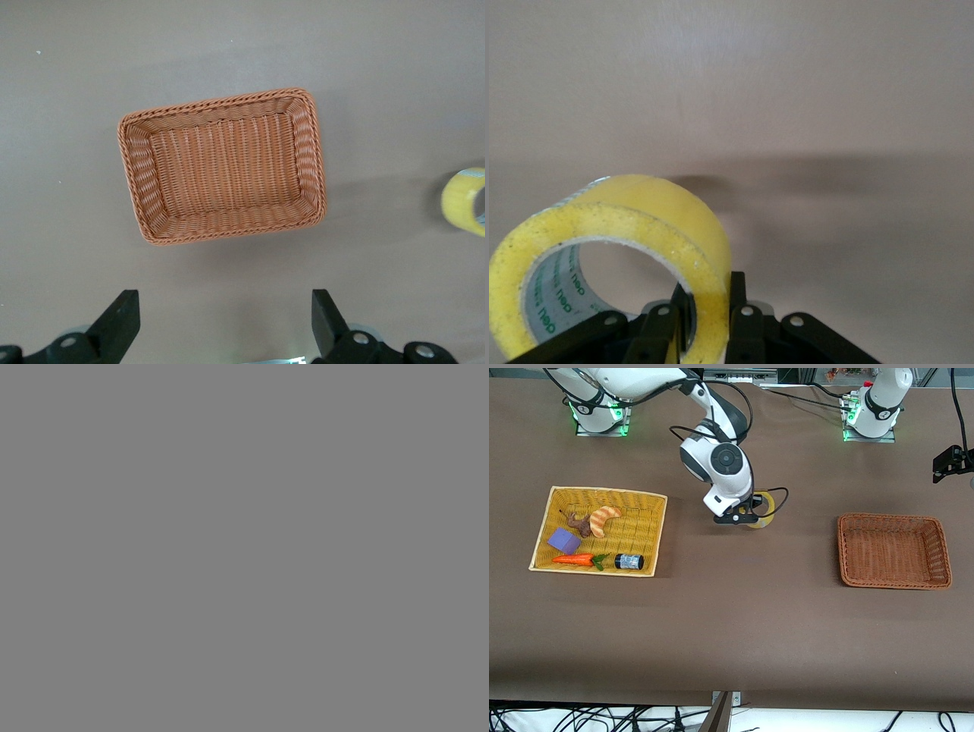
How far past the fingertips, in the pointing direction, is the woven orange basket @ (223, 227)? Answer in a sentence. The remaining forward travel before the fingers are even with the woven orange basket @ (223, 227) is 15.3 inches.
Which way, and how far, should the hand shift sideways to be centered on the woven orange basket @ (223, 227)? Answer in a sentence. Measured sideways from the fingers, the position of the woven orange basket @ (223, 227) is 1.2 inches left.
